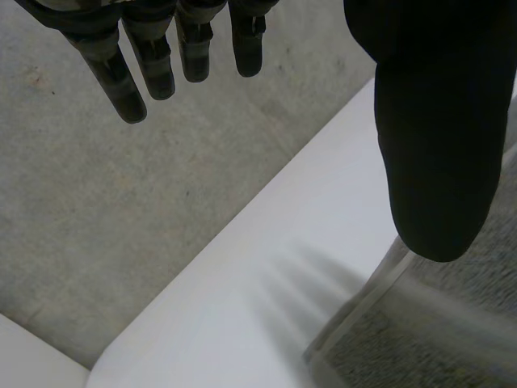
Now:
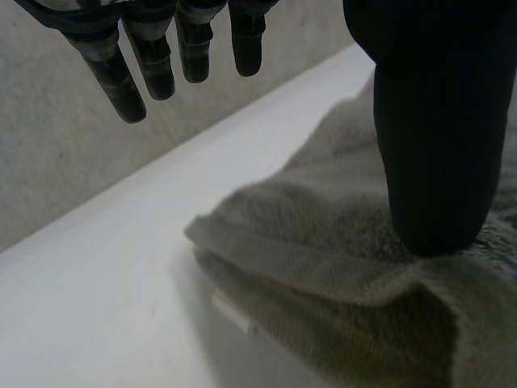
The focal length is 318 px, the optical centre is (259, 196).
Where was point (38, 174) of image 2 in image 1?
[171, 216]
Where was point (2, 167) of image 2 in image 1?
[140, 217]
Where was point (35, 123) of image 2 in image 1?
[161, 167]
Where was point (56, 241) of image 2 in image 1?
[221, 280]
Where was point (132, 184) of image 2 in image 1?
[269, 207]
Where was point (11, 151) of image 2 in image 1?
[146, 199]
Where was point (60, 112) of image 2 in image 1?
[180, 151]
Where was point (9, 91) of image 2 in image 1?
[135, 142]
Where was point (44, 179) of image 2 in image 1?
[177, 219]
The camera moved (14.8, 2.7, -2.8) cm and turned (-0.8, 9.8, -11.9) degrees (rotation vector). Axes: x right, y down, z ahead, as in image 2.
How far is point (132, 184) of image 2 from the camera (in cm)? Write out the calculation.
Match in image 1: (269, 207)
Lens distortion: small
Corrected for the turn = (269, 207) rotated by (0.8, -9.8, 11.9) degrees = (213, 199)
Parallax in x = 213 - 132 = 81 px
Pixels from centre = 213 - 259 = -46 px
Depth = (focal length * move right - pixels from centre * move ahead) / parallax = (318 * 14.8 - (-46) * (-2.8)) / 81 = (4706.4 - 128.8) / 81 = 4577.6 / 81 = 56.5 cm
